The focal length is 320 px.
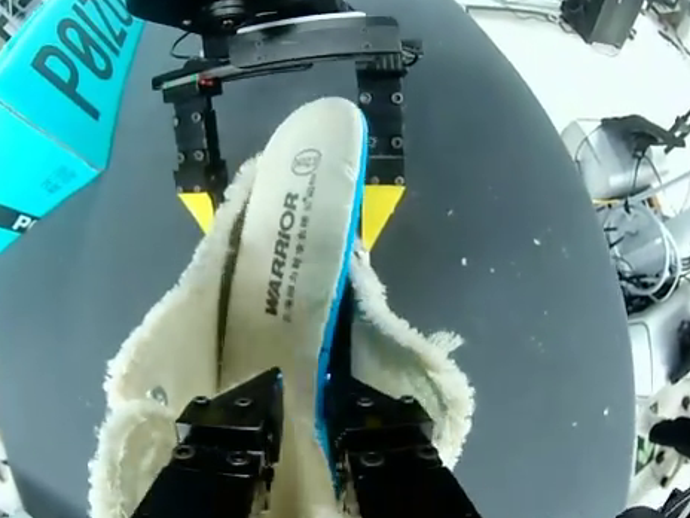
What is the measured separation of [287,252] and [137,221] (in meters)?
0.156

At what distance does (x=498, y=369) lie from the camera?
0.514 feet

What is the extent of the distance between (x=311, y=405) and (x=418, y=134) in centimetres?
17.7

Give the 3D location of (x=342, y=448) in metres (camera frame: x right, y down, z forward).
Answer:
(0.001, 0.050, 0.072)

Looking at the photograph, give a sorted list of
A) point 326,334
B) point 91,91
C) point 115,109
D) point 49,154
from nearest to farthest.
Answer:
1. point 326,334
2. point 49,154
3. point 91,91
4. point 115,109

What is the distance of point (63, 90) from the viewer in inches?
6.46

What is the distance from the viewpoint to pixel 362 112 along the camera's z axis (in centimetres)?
12.9

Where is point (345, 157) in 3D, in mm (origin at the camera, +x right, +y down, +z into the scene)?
(1, -40, 119)

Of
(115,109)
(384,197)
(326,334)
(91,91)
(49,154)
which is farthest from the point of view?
(115,109)

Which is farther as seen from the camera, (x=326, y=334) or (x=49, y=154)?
(x=49, y=154)

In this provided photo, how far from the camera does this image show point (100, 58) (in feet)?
0.691

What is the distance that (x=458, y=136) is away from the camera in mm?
195

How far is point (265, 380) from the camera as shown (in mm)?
98

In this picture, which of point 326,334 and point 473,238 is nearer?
point 326,334

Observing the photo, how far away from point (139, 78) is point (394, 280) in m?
0.339

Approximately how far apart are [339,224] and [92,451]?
0.262m

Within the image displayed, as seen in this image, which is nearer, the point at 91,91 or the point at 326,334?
the point at 326,334

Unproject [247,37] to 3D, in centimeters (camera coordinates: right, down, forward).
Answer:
(-3.9, -9.7, 10.8)

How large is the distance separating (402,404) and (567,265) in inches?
6.20

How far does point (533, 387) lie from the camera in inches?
5.95

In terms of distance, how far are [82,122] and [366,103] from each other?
0.264m

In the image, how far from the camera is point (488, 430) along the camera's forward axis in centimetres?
14.8

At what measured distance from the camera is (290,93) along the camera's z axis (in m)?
0.217
